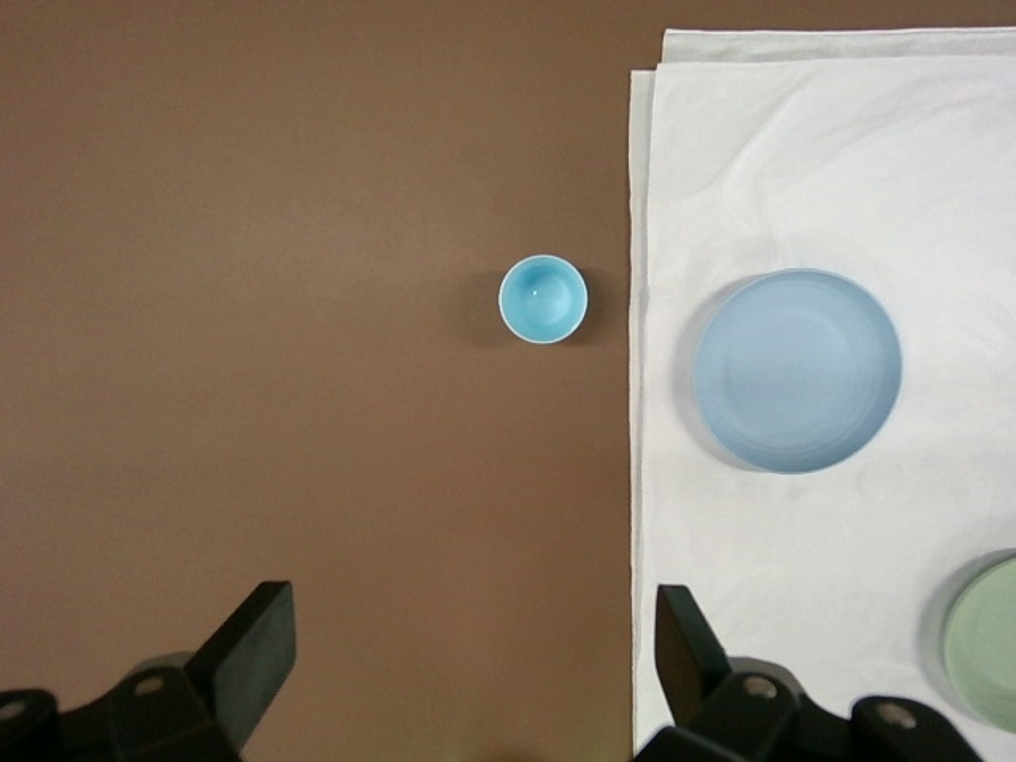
Operator: How many cm is the blue cup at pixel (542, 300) from the camera along each axis? The axes are x right, y down, z forward; give signed x, y, z.
Robot: (2.8, -8.5, 60.3)
